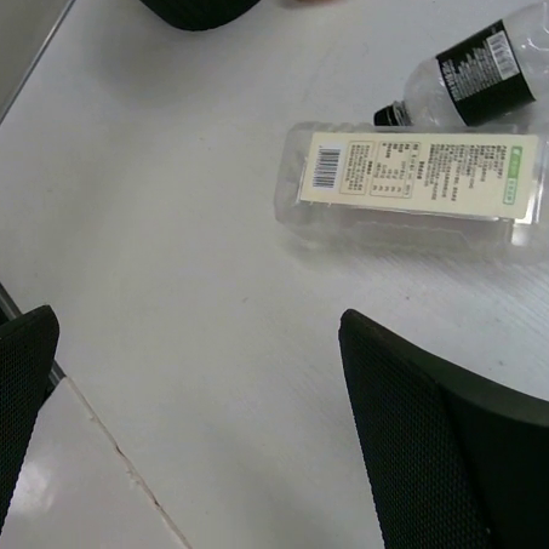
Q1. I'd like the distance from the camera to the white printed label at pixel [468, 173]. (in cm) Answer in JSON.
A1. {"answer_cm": 28.7}

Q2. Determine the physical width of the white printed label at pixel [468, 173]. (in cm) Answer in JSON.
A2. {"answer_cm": 5.2}

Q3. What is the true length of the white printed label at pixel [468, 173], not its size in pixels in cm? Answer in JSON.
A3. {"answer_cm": 13.8}

